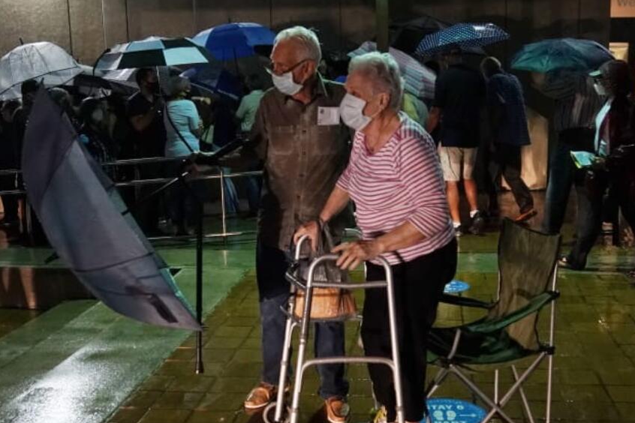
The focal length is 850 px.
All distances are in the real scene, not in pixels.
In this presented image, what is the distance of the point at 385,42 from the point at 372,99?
10.6ft

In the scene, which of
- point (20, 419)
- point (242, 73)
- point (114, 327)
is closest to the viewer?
point (20, 419)

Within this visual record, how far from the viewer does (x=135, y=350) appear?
5.69 m

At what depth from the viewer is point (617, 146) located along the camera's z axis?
7.17m

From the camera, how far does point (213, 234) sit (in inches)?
382

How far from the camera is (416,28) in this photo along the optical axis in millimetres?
11583

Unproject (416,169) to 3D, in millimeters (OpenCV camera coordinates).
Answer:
(410, -174, 3516)

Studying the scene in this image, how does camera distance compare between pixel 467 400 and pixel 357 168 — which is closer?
pixel 357 168

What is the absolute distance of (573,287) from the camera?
7.12m

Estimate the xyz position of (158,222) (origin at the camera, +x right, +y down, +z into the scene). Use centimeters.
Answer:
(-200, 14, 1071)

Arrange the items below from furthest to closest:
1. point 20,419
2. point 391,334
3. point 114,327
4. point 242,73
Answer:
point 242,73 → point 114,327 → point 20,419 → point 391,334

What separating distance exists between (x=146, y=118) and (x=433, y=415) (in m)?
6.12

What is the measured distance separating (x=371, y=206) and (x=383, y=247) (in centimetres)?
30

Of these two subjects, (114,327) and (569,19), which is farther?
(569,19)

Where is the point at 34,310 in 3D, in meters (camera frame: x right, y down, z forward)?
(-2.70, 0.94, 8.09)

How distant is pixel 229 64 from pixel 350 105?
362 inches

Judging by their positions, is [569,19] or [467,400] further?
[569,19]

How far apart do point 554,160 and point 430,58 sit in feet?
12.5

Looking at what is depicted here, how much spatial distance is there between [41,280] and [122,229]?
4721mm

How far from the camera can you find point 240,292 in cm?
720

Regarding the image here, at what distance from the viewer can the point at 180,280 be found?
766cm

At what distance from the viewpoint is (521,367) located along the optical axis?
5.00 meters

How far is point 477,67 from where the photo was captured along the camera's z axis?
1266cm
